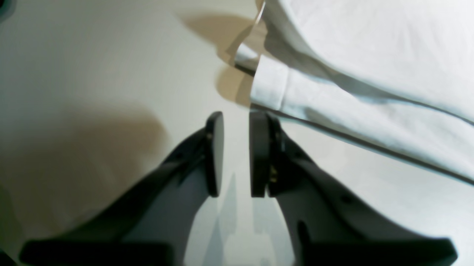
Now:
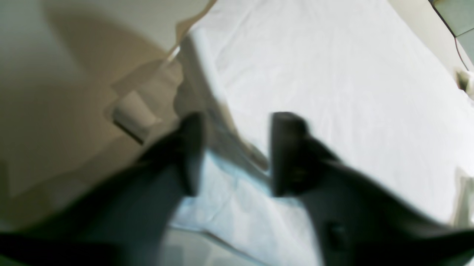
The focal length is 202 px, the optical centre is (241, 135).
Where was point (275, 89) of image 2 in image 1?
[340, 19]
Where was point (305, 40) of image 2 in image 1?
out of view
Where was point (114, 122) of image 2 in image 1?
[236, 66]
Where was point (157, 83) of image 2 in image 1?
[253, 37]
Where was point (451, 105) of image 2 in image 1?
out of view
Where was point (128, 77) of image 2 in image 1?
[236, 40]
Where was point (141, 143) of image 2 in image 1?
[253, 74]
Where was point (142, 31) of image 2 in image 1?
[236, 12]
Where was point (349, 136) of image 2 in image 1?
[427, 38]
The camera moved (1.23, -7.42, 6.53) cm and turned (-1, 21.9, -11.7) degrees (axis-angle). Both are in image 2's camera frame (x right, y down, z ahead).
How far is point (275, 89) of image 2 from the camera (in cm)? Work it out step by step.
Same point in image 1: (340, 19)
Lens distortion: small
With the camera's turn undone = (340, 19) rotated by (1, -21.9, 11.7) degrees = (275, 41)
Disparity in y = 41 − 89 = -48 px
Pixels from centre = 41 − 135 = -94 px
Depth = (focal length × move down − pixels from centre × move ahead) / disparity = (202 × (-7.42) − (-94) × 6.53) / (-48) = (-1498.84 − (-613.82)) / (-48) = -885.02 / (-48) = 18.4 cm
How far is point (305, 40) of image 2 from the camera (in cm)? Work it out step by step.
Same point in image 1: out of view, so can't triangulate
Depth ≈ 21.3 cm
